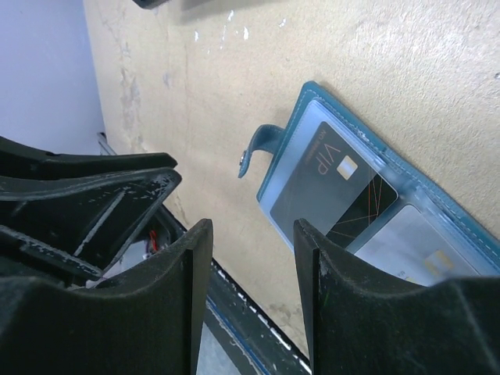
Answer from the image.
Suppose the white VIP credit card @ column 407, row 249 is slid to the right in the camera's view while the gripper stays still. Relative to the gripper, is the white VIP credit card @ column 407, row 249 moving away from it or toward it?
Answer: away from it
On a centred gripper, which side is a bumper pad against the white VIP credit card @ column 407, row 249 least needed, left or right?
Answer: left
